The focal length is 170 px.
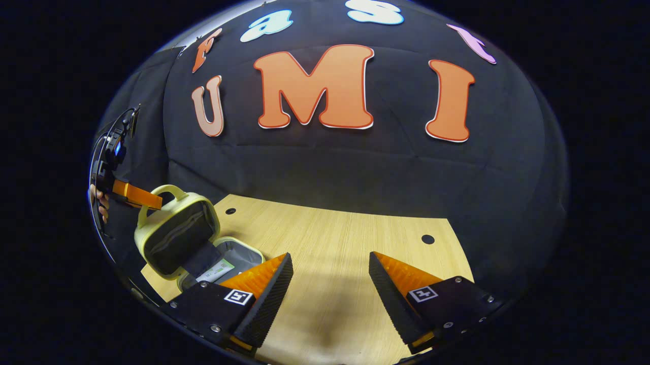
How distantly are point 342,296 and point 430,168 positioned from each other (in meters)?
0.505

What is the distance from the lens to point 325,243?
51.0 centimetres

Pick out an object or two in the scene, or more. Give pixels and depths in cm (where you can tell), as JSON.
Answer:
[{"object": "wooden table", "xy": [345, 243], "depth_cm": 50.9}, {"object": "handle", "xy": [171, 189]}, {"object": "pale yellow-green suitcase", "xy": [175, 235]}]

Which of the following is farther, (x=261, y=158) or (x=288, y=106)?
(x=261, y=158)

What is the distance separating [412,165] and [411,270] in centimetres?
45.0

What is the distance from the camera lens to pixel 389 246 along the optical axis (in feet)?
1.584

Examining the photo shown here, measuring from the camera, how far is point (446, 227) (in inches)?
20.70

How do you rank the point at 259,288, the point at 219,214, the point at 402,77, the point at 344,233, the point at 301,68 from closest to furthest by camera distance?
the point at 259,288
the point at 402,77
the point at 301,68
the point at 344,233
the point at 219,214

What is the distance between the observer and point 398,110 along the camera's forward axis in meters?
0.368

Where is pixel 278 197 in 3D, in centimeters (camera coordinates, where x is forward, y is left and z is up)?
(70.8, 21.0, -5.0)

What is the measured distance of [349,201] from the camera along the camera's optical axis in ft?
2.047

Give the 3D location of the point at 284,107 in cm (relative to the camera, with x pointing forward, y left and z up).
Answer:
(43.0, 12.4, 27.7)

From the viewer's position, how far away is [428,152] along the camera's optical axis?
42.3cm

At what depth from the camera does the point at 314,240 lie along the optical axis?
20.77 inches

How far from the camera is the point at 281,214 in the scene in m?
0.659

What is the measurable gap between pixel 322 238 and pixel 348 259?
128mm

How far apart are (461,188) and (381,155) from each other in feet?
1.180

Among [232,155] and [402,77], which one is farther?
[232,155]
